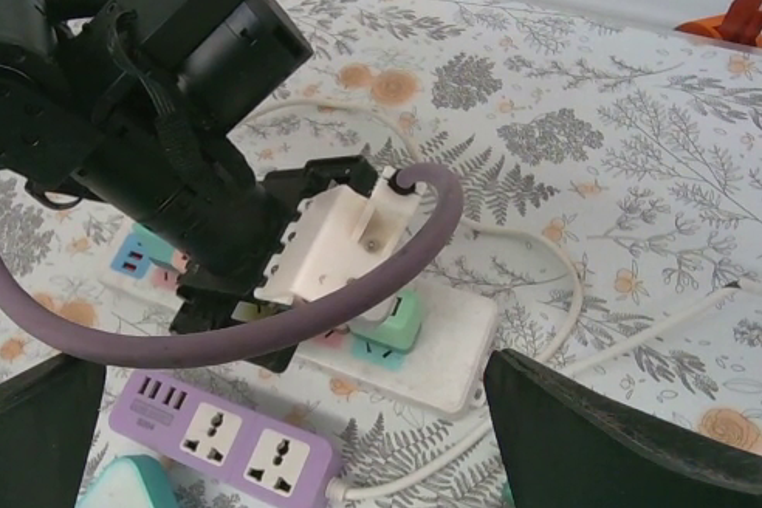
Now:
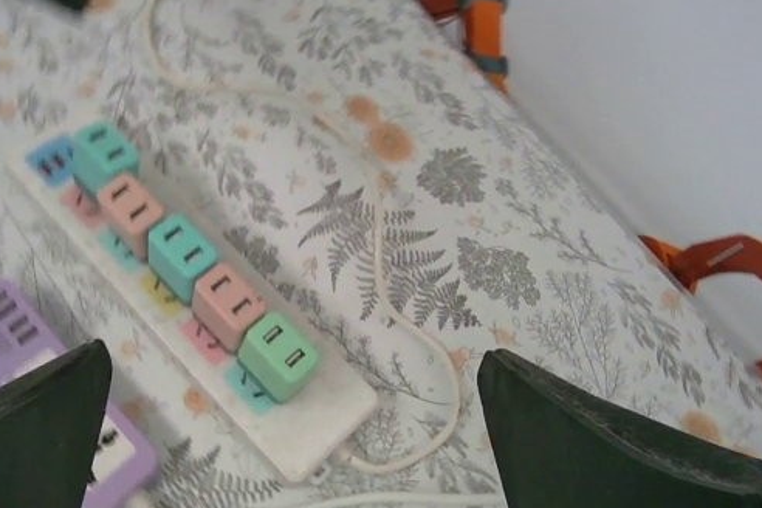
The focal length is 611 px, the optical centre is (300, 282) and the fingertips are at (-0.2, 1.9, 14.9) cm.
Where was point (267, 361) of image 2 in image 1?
[376, 322]
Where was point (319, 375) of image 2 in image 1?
[431, 310]
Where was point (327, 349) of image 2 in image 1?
[429, 285]
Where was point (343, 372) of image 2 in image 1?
[451, 297]
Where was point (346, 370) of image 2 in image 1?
[453, 294]
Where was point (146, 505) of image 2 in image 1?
[343, 490]
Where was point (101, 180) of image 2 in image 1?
[169, 251]
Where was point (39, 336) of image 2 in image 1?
[189, 397]
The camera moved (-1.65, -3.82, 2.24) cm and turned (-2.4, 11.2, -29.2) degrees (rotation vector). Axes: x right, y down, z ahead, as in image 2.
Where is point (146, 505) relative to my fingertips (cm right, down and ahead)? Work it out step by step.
Same point in image 1: (343, 490)
Lens distortion: small
Corrected for the turn = (343, 490) rotated by (2.4, -11.2, 29.2) degrees = (126, 431)
Parallax in y = 431 - 505 = -74 px
Pixels from centre = 431 - 282 = 149 px
Depth = (focal length * move down - pixels from centre * move ahead) / parallax = (611 * (-3.82) - 149 * 2.24) / (-74) = (-2334.02 - 333.76) / (-74) = -2667.78 / (-74) = 36.1 cm
Right of the camera = (x - centre x) * depth / focal length = (146 - 300) * 36.1 / 611 = -9.1 cm
Down from the camera = (y - centre y) * depth / focal length = (505 - 282) * 36.1 / 611 = 13.2 cm
Offset = (right, down, depth) - fingertips = (-9.1, 13.2, 36.1) - (-0.2, 1.9, 14.9) = (-8.9, 11.3, 21.2) cm
If I closed now, would that point be between the fingertips? no
